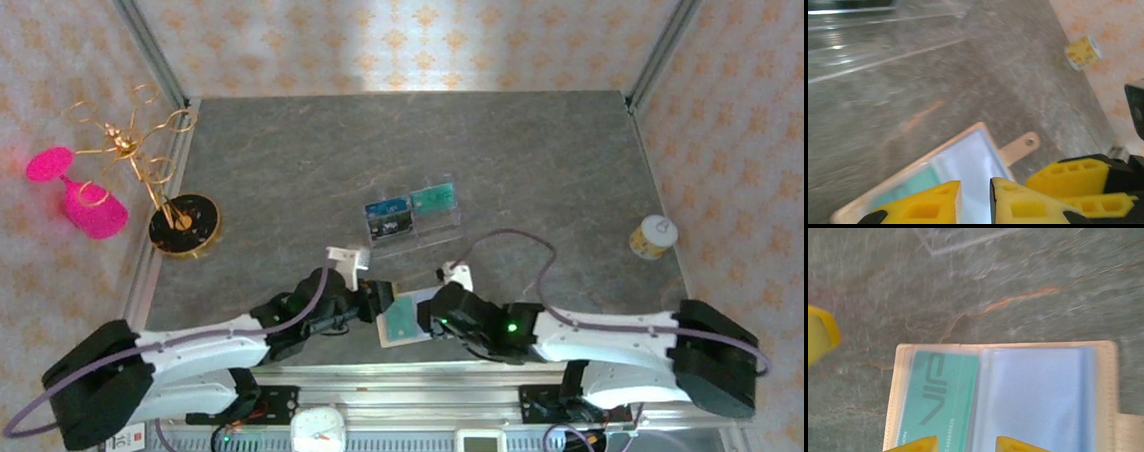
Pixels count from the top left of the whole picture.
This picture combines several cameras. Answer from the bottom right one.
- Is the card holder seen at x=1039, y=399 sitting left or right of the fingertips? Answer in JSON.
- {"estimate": "right"}
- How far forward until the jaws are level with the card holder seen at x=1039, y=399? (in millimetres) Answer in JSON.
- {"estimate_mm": 49}
